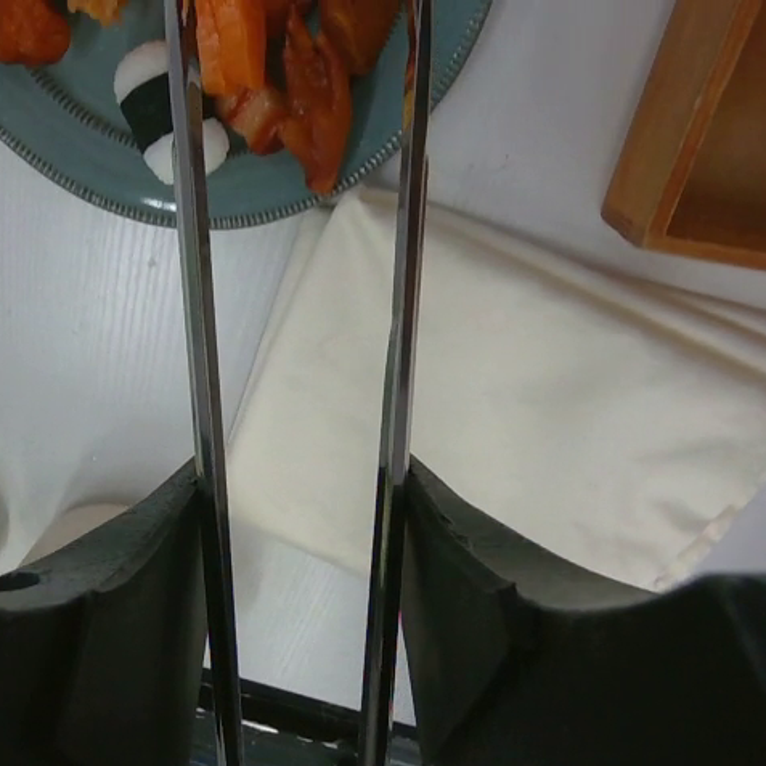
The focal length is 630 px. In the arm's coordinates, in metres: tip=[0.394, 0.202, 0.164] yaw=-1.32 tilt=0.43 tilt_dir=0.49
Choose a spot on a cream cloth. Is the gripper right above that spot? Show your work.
Cream cloth: at (609, 413)
Going straight down, the gripper lands at: (338, 285)
Error right in the image ≈ 0.121 m
Error up in the image ≈ -0.054 m
Image right, in the arm's axes = (cos(yaw), sin(yaw)) = (cos(-1.32), sin(-1.32)) = (0.248, -0.969)
Image up, in the arm's axes = (-sin(yaw), cos(yaw)) = (0.969, 0.248)
Move = error right × image right + error up × image up = 0.121 × (0.248, -0.969) + (-0.054) × (0.969, 0.248) = (-0.022, -0.131) m
New position = tip + move = (0.394, 0.202) + (-0.022, -0.131) = (0.372, 0.071) m
Length of the move = √((-0.022)² + (-0.131)²) = 0.133 m
Lined up (within 0.02 m)? 0.133 ≥ 0.02, so no
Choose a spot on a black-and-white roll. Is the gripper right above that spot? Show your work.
Black-and-white roll: at (142, 73)
Going straight down, the gripper lands at: (338, 285)
Error right in the image ≈ -0.070 m
Error up in the image ≈ 0.081 m
Image right, in the arm's axes = (cos(yaw), sin(yaw)) = (cos(-1.32), sin(-1.32)) = (0.248, -0.969)
Image up, in the arm's axes = (-sin(yaw), cos(yaw)) = (0.969, 0.248)
Move = error right × image right + error up × image up = -0.070 × (0.248, -0.969) + 0.081 × (0.969, 0.248) = (0.061, 0.088) m
New position = tip + move = (0.394, 0.202) + (0.061, 0.088) = (0.455, 0.290) m
Length of the move = √(0.061² + 0.088²) = 0.107 m
Lined up (within 0.02 m)? 0.107 ≥ 0.02, so no
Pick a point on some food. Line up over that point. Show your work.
Food: at (7, 31)
Going straight down, the gripper lands at: (338, 285)
Error right in the image ≈ -0.117 m
Error up in the image ≈ 0.094 m
Image right, in the arm's axes = (cos(yaw), sin(yaw)) = (cos(-1.32), sin(-1.32)) = (0.248, -0.969)
Image up, in the arm's axes = (-sin(yaw), cos(yaw)) = (0.969, 0.248)
Move = error right × image right + error up × image up = -0.117 × (0.248, -0.969) + 0.094 × (0.969, 0.248) = (0.062, 0.137) m
New position = tip + move = (0.394, 0.202) + (0.062, 0.137) = (0.456, 0.339) m
Length of the move = √(0.062² + 0.137²) = 0.150 m
Lined up to begin with (within 0.02 m)? 0.150 ≥ 0.02, so no
